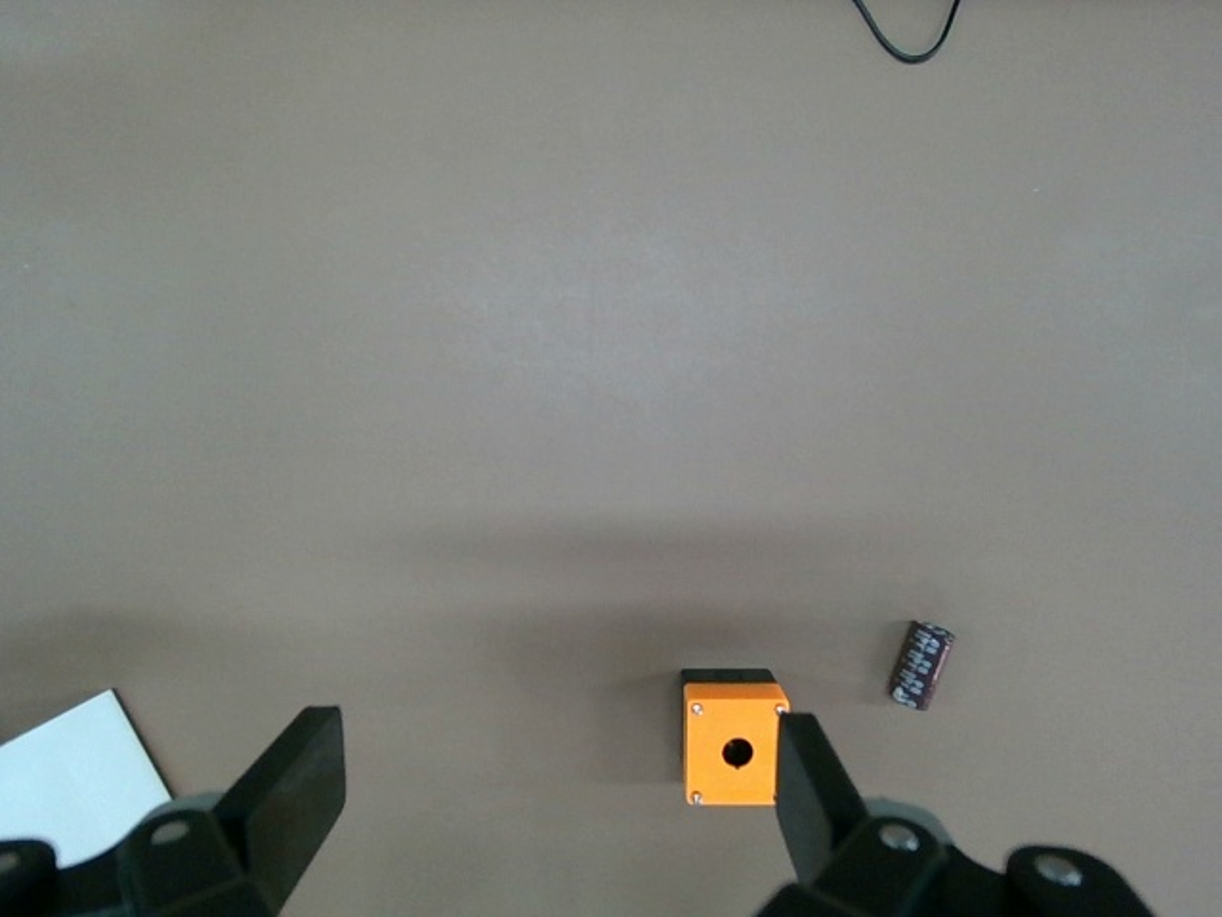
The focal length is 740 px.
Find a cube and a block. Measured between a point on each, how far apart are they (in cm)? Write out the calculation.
Cube: at (730, 746), depth ≈ 52.9 cm
Block: at (923, 663), depth ≈ 55.5 cm
Offset in the image plane ≈ 15.8 cm
Depth offset = 55.5 - 52.9 = 2.6 cm
Total distance = sqrt(offset in the image plane^2 + depth offset^2) = sqrt(15.8^2 + 2.6^2) = 16.0 cm
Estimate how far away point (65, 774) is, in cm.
51.7
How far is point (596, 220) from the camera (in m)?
0.55
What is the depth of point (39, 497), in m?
0.57
